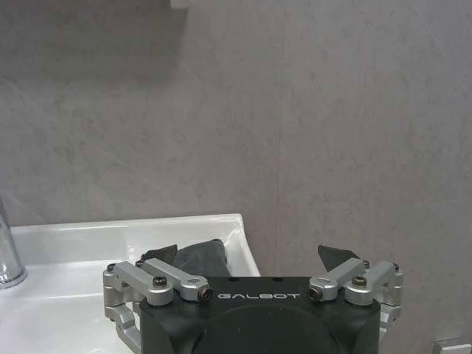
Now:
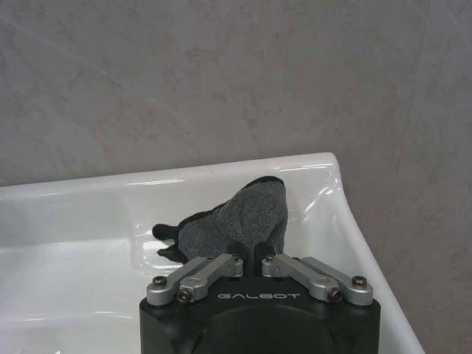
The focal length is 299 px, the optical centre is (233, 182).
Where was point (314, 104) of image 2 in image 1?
[230, 188]
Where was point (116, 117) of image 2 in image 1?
[126, 188]
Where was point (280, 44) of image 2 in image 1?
[214, 160]
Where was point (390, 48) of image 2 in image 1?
[264, 165]
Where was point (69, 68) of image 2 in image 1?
[107, 162]
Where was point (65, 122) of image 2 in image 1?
[95, 188]
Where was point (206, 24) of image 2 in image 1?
[181, 149]
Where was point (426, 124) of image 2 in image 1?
[286, 201]
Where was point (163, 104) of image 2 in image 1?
[153, 183]
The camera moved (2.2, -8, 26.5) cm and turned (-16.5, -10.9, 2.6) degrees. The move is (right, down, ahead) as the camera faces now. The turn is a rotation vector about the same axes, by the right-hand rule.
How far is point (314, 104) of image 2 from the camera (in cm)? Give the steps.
In image 1: (230, 188)
Lens distortion: small
With the camera's turn undone = (230, 188) rotated by (16.5, 10.9, -2.6) degrees = (287, 98)
Parallax in x = 287 - 314 = -27 px
Pixels from centre = 287 - 233 = 54 px
Depth = (focal length · move right - pixels from centre · move ahead) / parallax = (299 · 2.2 - 54 · 26.5) / (-27) = (657.8 - 1431) / (-27) = -773.2 / (-27) = 28.6 cm
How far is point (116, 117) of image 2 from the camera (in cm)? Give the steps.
In image 1: (126, 188)
Lens distortion: small
With the camera's turn undone = (126, 188) rotated by (16.5, 10.9, -2.6) degrees = (183, 105)
Parallax in x = 183 - 116 = 67 px
Pixels from centre = 183 - 233 = -50 px
Depth = (focal length · move right - pixels from centre · move ahead) / parallax = (299 · 2.2 - (-50) · 26.5) / 67 = (657.8 - (-1325)) / 67 = 1982.8 / 67 = 29.6 cm
